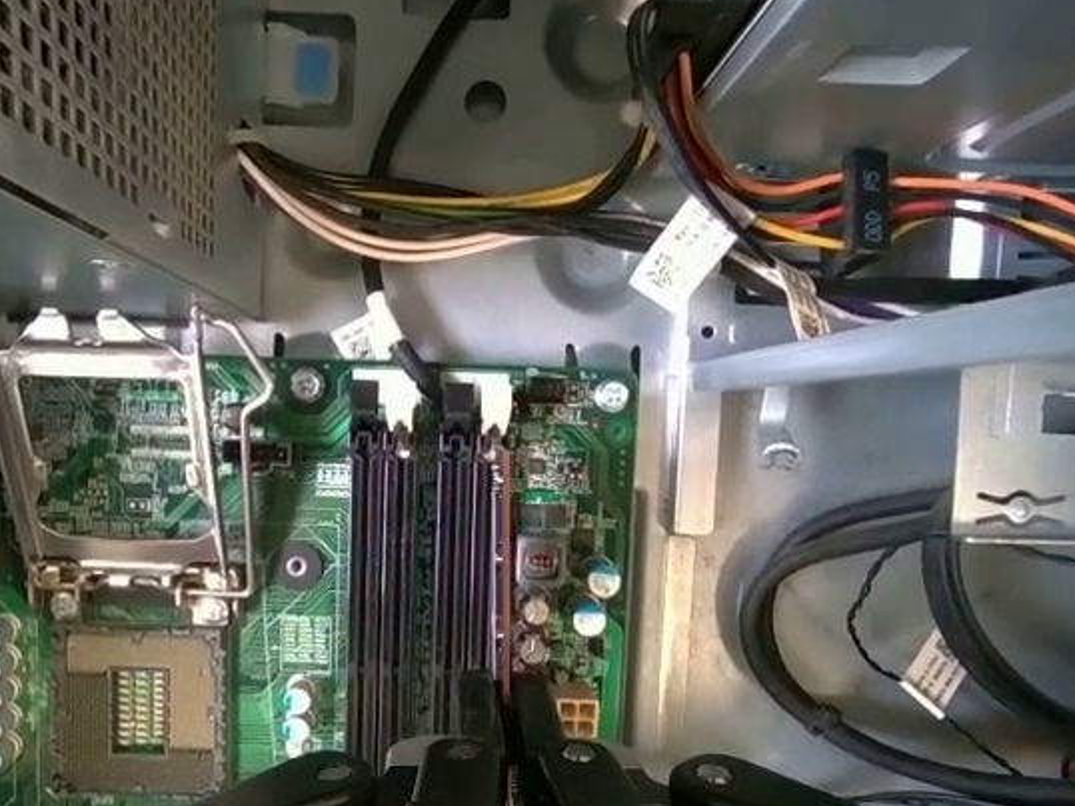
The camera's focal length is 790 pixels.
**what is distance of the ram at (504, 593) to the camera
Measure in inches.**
That's 7 in.

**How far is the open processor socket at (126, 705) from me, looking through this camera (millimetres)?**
Maybe 192 mm.

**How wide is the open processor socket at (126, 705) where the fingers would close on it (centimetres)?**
I'd estimate 4 cm.

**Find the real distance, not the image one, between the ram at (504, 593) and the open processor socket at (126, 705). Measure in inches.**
Approximately 4 in.

